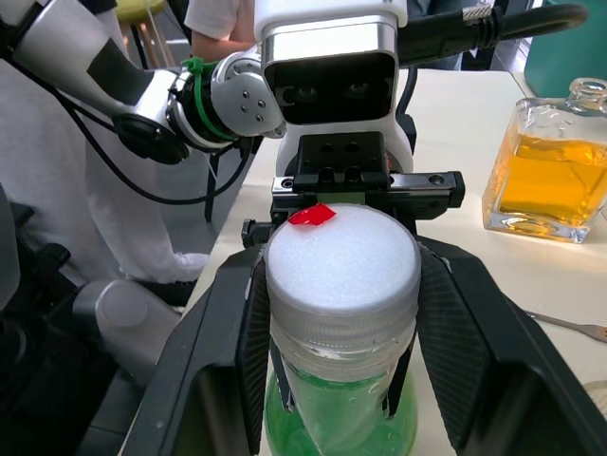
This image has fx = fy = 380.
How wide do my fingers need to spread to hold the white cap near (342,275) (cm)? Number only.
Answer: 3.3
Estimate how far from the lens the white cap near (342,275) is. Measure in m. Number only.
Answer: 0.082
